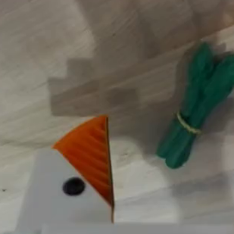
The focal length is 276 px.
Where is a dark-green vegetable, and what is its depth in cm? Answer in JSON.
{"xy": [199, 104], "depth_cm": 21.2}
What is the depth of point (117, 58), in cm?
20.6
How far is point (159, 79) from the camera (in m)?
0.213
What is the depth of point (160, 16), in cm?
18.8
